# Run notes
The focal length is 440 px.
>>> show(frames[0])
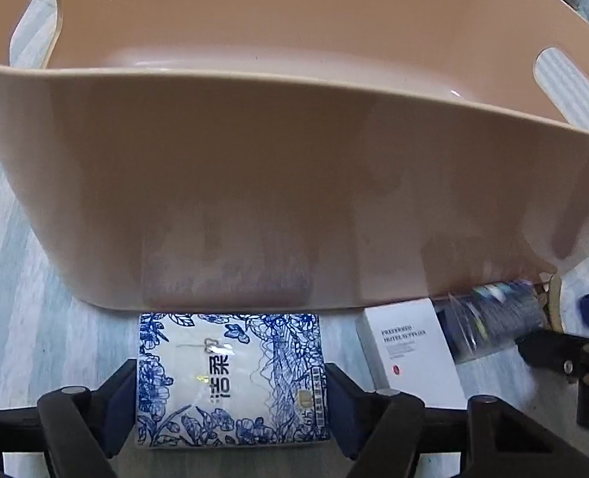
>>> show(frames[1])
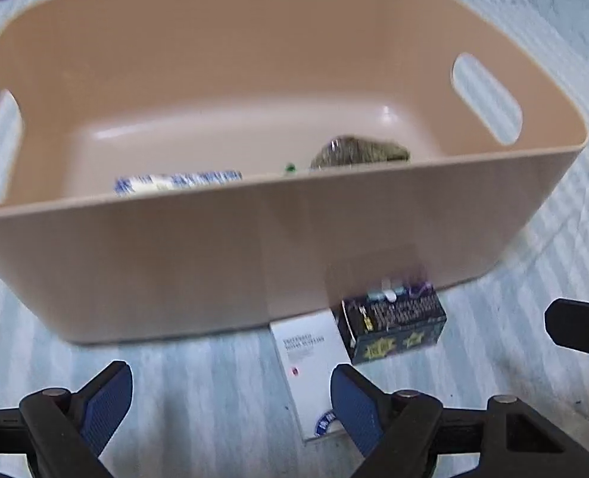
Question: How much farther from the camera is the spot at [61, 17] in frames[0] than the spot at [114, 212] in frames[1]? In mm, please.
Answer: 47 millimetres

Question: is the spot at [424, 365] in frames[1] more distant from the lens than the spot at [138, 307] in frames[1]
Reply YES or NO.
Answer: YES

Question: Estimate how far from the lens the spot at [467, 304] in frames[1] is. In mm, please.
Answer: about 236 millimetres

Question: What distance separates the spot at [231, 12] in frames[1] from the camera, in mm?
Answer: about 270 millimetres

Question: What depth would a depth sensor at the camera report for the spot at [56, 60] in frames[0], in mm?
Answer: about 164 millimetres

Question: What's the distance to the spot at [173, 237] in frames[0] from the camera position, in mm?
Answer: about 112 millimetres

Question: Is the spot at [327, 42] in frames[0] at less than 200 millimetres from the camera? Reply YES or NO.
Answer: NO

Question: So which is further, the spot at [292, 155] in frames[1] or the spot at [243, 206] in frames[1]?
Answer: the spot at [292, 155] in frames[1]

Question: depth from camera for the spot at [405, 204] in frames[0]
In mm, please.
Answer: about 112 millimetres

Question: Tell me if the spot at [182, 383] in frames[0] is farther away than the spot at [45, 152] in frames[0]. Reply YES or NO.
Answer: YES

